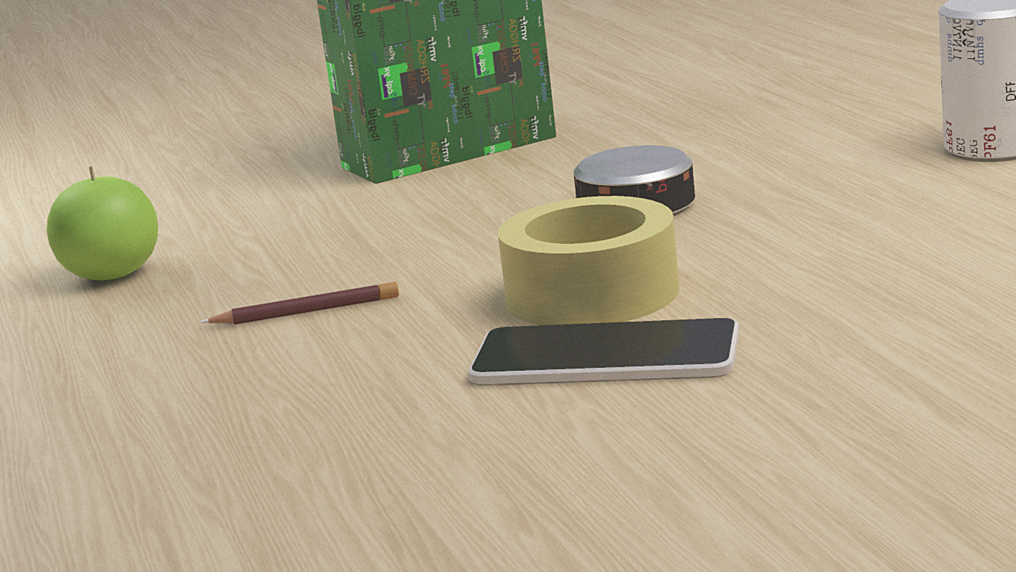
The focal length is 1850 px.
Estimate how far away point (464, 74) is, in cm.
148.0
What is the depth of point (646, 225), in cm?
113.9
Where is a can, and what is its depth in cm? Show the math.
Location: (638, 176)
Opposite edges: (578, 164), (694, 185)
Span in the image = √((694 − 578)² + (185 − 164)²) = 118 px
Actual span ≈ 8.5 cm
Distance = focal length × actual span ÷ span in the image = 1850 × 8.5 ÷ 118 = 133.3 cm
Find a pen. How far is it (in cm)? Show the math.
Location: (307, 304)
Opposite edges: (200, 322), (398, 289)
Span in the image = √((398 − 200)² + (322 − 289)²) = 201 px
Actual span ≈ 12.9 cm
Distance = focal length × actual span ÷ span in the image = 1850 × 12.9 ÷ 201 = 118.7 cm
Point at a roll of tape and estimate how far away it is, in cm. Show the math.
Location: (589, 269)
Opposite edges: (502, 268), (675, 253)
Span in the image = √((675 − 502)² + (268 − 253)²) = 174 px
Actual span ≈ 10.7 cm
Distance = focal length × actual span ÷ span in the image = 1850 × 10.7 ÷ 174 = 113.8 cm
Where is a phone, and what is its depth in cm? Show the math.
Location: (607, 352)
Opposite edges: (475, 356), (736, 347)
Span in the image = √((736 − 475)² + (356 − 347)²) = 261 px
Actual span ≈ 15.0 cm
Distance = focal length × actual span ÷ span in the image = 1850 × 15.0 ÷ 261 = 106.3 cm
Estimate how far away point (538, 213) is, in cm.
118.6
